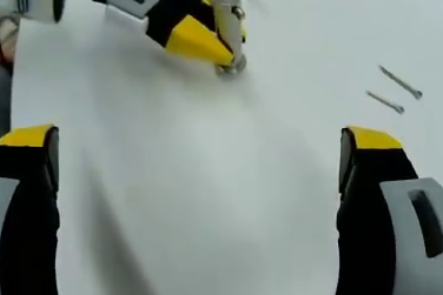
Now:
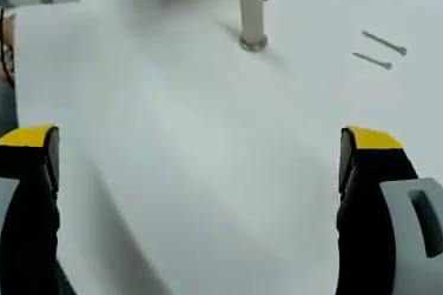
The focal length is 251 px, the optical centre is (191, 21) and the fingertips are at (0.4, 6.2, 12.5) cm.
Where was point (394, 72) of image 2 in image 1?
[406, 116]
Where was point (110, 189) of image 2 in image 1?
[106, 186]
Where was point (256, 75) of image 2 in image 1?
[261, 97]
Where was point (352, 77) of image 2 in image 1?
[363, 113]
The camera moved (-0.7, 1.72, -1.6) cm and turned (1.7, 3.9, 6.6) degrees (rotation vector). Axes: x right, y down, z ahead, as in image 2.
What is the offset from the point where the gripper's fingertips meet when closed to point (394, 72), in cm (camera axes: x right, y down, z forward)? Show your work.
Same point in image 1: (406, 116)
Lens distortion: too large to triangulate
Estimated depth ≈ 16.2 cm
Right of the camera ≈ 17.7 cm
Down from the camera ≈ 4.5 cm
Offset = (right, down, depth) − fingertips = (17.7, 4.5, 16.2) − (0.4, 6.2, 12.5) = (17.3, -1.7, 3.7) cm
Is that point where the fingertips would close? no
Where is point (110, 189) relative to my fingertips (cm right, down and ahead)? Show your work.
Same point in image 1: (106, 186)
Lens distortion: too large to triangulate
Estimated depth ≈ 13.8 cm
Right of the camera ≈ -5.6 cm
Down from the camera ≈ 11.7 cm
Offset = (right, down, depth) − fingertips = (-5.6, 11.7, 13.8) − (0.4, 6.2, 12.5) = (-6.0, 5.5, 1.3) cm
Is that point where the fingertips would close? no
